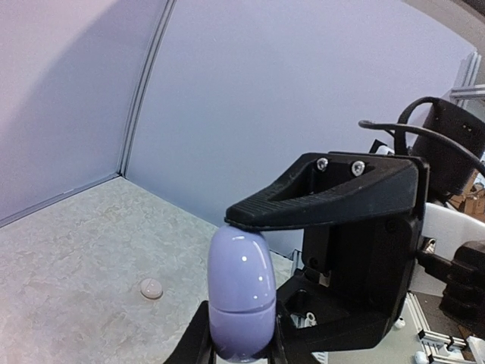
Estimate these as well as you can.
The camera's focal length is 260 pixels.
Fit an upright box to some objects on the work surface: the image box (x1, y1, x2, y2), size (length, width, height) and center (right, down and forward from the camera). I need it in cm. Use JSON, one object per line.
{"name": "small white disc", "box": [140, 278, 163, 300], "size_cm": [4.8, 3.6, 2.0], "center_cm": [-19.7, 23.4, 50.2]}

